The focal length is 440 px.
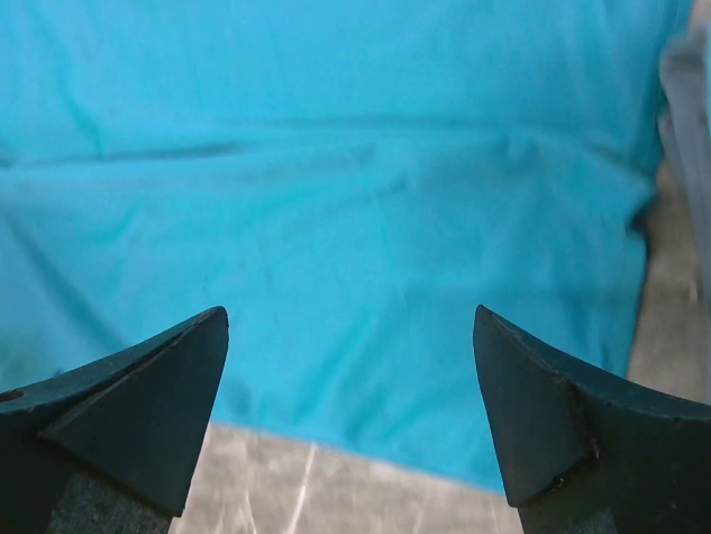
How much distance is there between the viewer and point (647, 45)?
0.648ft

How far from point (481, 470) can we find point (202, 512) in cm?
20.5

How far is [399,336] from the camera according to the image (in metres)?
0.25

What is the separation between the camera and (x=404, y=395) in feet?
0.84

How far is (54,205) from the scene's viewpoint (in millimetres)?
332

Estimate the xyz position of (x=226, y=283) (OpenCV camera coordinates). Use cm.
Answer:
(-8.4, 1.1, 28.8)

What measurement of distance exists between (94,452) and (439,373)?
0.643ft

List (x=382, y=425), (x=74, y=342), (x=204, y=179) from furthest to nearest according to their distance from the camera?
(x=74, y=342) > (x=204, y=179) > (x=382, y=425)

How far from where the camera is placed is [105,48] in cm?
30.0

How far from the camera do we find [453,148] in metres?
0.23

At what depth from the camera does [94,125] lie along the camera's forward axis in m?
0.31

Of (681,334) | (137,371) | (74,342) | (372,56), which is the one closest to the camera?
(137,371)

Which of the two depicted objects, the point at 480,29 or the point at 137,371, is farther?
the point at 480,29

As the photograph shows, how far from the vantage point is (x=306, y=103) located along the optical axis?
25.7 cm

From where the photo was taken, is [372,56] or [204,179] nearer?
[372,56]

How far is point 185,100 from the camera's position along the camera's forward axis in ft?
0.93

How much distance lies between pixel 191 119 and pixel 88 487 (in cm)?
25.3

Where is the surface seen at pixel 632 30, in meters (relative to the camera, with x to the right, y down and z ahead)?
(0.128, -0.109, 0.199)

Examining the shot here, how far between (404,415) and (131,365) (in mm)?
192

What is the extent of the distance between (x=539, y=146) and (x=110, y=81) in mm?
281

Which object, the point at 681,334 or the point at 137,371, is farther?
the point at 681,334

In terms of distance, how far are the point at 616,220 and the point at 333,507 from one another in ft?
0.78

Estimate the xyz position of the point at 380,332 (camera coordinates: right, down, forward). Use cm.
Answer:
(1.4, 3.8, 25.7)
